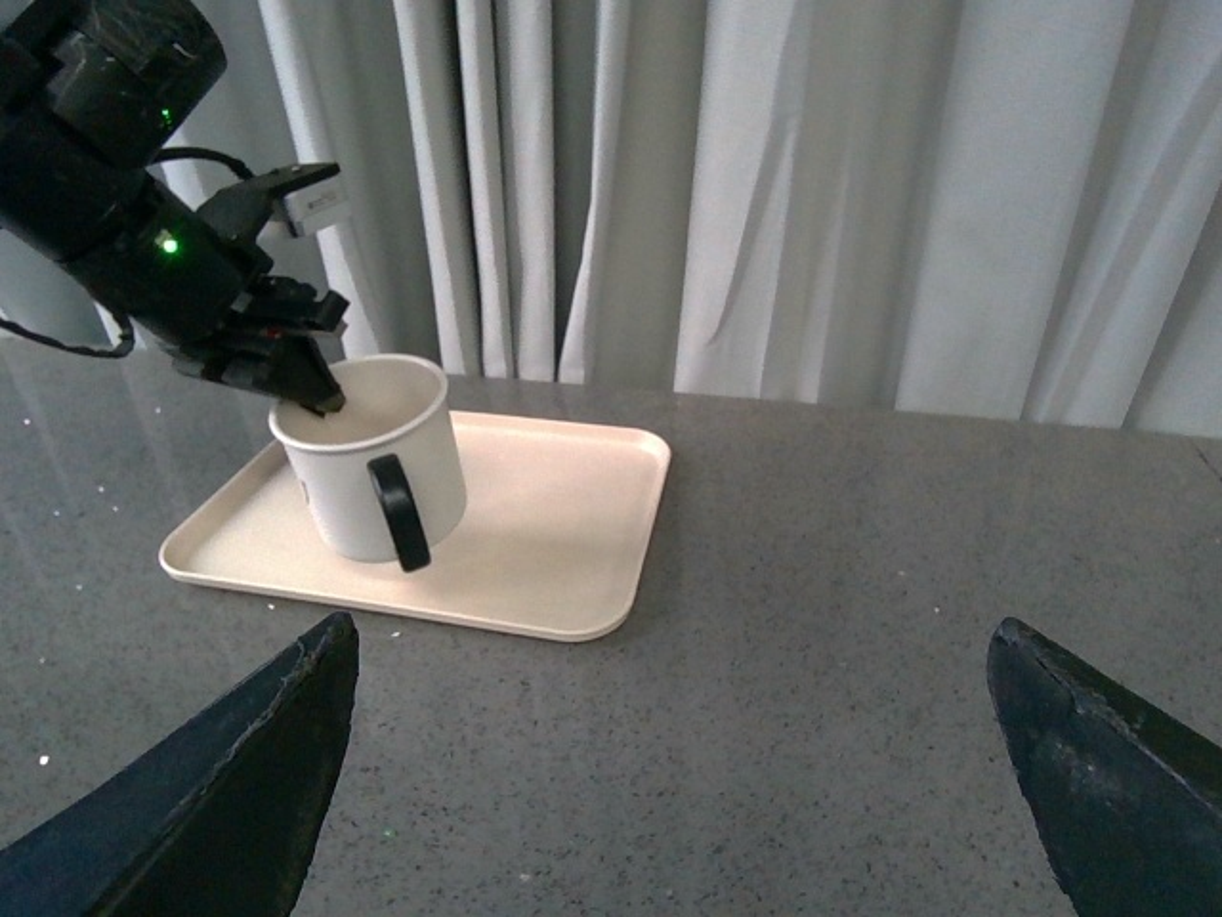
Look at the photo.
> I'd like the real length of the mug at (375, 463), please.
About 12.9 cm.
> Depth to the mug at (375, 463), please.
About 39.6 cm.
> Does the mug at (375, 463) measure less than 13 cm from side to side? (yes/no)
Yes.
